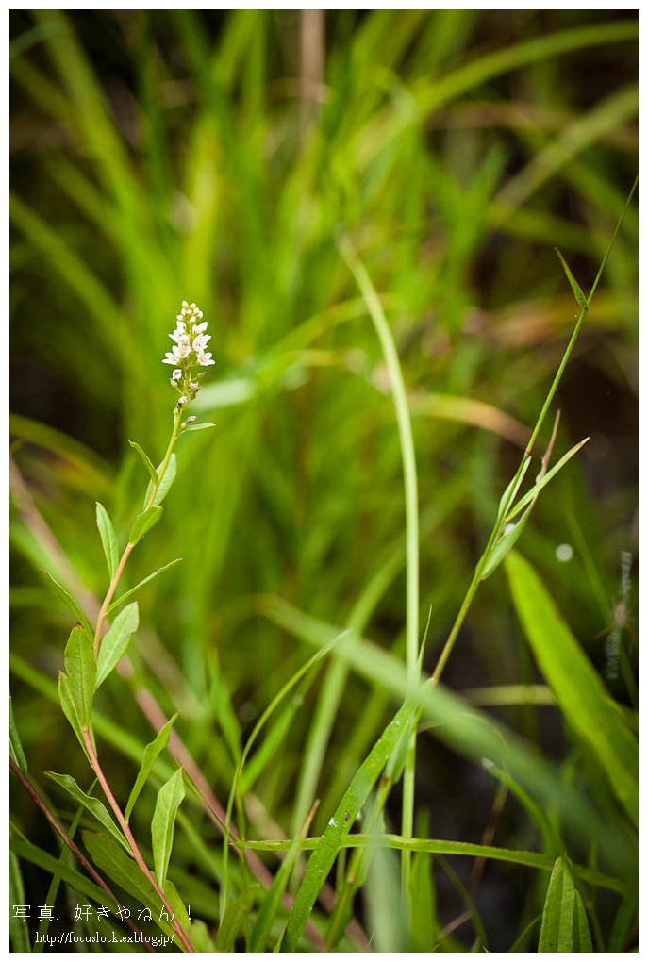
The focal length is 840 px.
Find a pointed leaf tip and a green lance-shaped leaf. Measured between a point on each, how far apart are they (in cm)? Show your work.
Pointed leaf tip: pixel (573, 283), depth ≈ 25.2 cm
Green lance-shaped leaf: pixel (576, 682), depth ≈ 31.3 cm
Difference in the image plane ≈ 13.6 cm
Depth difference = 31.3 − 25.2 = 6.1 cm
Total distance = √(difference in the image plane² + depth difference²) = √(13.6² + 6.1²) = 14.9 cm
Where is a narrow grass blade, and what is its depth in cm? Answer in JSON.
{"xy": [450, 851], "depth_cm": 26.1}
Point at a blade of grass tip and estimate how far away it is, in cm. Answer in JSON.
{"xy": [409, 499], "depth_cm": 29.3}
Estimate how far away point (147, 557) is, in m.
0.446
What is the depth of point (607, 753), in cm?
31.2
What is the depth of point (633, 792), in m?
0.309
